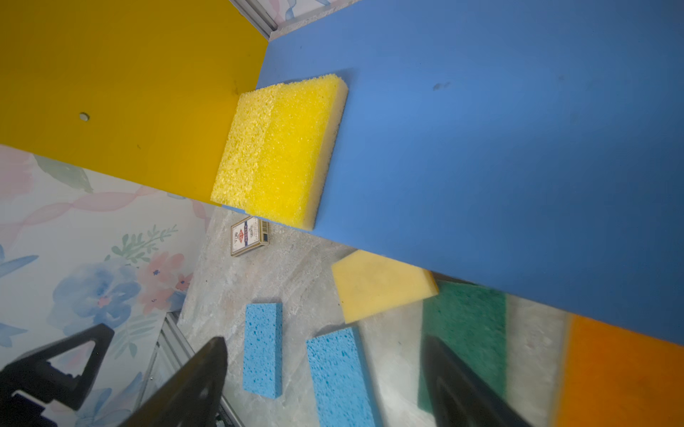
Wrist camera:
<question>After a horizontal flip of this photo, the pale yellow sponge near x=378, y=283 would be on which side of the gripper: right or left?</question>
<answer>Left.</answer>
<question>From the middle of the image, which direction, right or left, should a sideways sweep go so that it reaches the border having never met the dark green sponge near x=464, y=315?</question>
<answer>Left.</answer>
